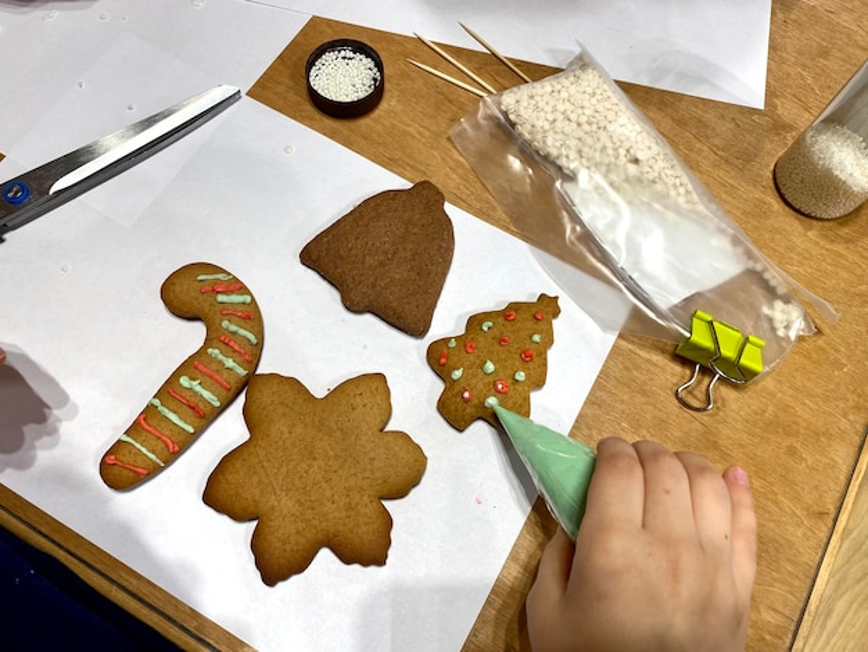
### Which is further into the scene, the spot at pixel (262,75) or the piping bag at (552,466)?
The spot at pixel (262,75).

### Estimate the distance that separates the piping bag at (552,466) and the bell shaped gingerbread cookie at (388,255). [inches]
Roughly 4.2 inches.

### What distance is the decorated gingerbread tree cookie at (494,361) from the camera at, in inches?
Roughly 15.7 inches.

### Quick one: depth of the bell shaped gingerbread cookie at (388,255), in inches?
Roughly 16.4 inches.

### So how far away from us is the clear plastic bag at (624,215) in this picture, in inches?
Roughly 16.9 inches.

